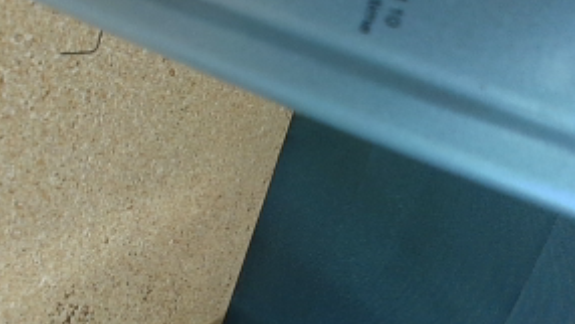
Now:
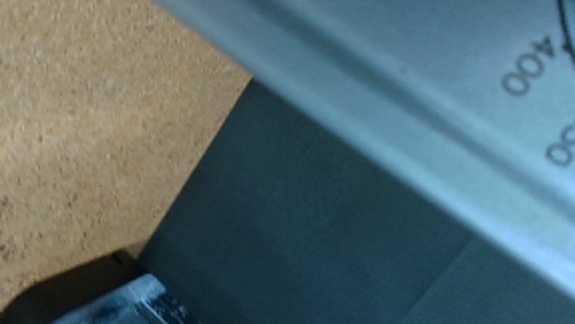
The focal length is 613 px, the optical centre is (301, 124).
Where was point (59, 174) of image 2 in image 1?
[130, 270]
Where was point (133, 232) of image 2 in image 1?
[209, 312]
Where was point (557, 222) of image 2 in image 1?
out of view
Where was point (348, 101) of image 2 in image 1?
[435, 129]
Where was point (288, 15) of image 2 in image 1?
[358, 62]
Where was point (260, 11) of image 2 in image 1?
[330, 65]
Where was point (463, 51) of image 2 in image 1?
[537, 54]
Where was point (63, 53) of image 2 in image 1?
[112, 153]
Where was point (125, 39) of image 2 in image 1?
[165, 125]
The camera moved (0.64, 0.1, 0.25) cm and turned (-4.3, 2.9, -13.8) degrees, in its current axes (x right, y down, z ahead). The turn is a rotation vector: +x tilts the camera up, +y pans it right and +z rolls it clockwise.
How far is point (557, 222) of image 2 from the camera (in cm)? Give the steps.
Match in image 1: out of view, so can't triangulate
Depth ≈ 6.3 cm
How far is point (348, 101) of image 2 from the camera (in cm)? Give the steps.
Match in image 1: (435, 129)
Lens distortion: small
Without the rotation = (435, 129) rotated by (4.3, -2.9, 13.8) degrees = (404, 111)
Parallax in x = 404 - 348 = 56 px
Pixels from centre = 404 - 301 = 103 px
Depth = (focal length * move right - pixels from centre * move ahead) / parallax = (613 * 0.64 - 103 * 0.25) / 56 = (392.32 - 25.75) / 56 = 366.57 / 56 = 6.5 cm
